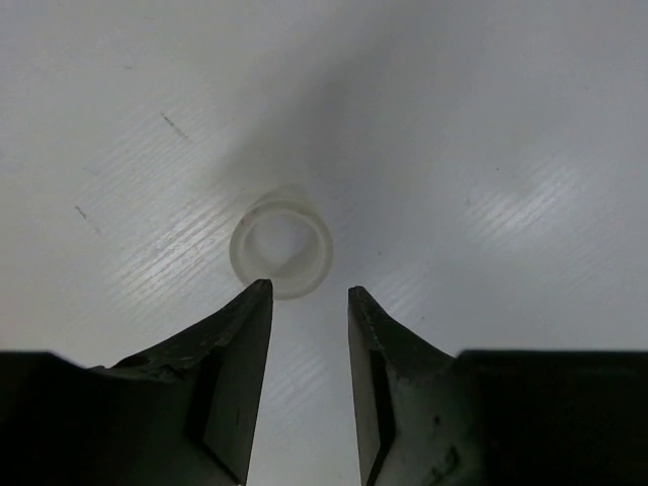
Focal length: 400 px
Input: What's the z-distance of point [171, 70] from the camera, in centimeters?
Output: Around 18.6 centimeters.
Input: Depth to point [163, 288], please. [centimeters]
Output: Maybe 21.0 centimeters.
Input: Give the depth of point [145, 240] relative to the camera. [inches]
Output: Close to 8.0 inches.
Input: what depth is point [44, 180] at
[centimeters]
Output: Somewhere near 19.1 centimeters.
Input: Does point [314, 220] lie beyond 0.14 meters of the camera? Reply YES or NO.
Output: YES
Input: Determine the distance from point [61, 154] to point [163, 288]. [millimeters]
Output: approx 81 millimeters
